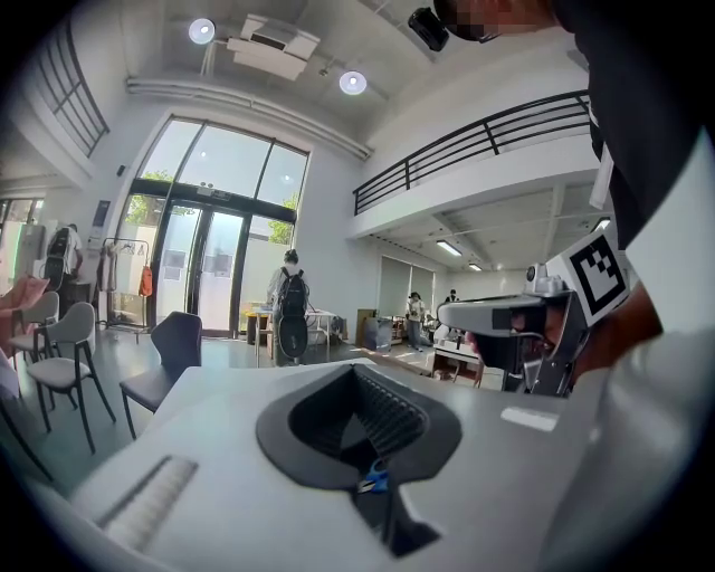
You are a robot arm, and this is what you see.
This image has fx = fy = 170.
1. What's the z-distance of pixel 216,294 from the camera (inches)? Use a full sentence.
Pixel 216,294 lies at roughly 107.3 inches from the camera.
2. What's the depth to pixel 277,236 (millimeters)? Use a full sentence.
The camera sees pixel 277,236 at a depth of 3422 millimeters.
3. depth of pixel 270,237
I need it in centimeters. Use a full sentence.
Pixel 270,237 appears at a camera distance of 334.1 centimeters.
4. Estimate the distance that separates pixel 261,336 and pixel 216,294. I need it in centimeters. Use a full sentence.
From pixel 261,336 to pixel 216,294 it is 122.2 centimeters.
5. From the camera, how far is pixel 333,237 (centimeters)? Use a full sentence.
Looking through the camera, pixel 333,237 is about 393.9 centimeters away.
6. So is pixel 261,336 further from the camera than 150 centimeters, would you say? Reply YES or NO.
YES
